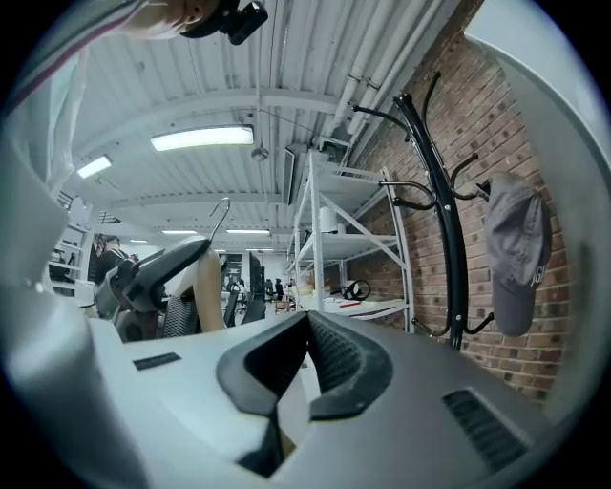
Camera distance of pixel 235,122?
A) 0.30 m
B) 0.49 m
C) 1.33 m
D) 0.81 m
C
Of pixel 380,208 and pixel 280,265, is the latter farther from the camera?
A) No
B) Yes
B
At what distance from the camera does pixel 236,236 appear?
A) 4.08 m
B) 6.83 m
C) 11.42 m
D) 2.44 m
A
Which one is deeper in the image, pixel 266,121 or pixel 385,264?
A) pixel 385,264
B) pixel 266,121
B
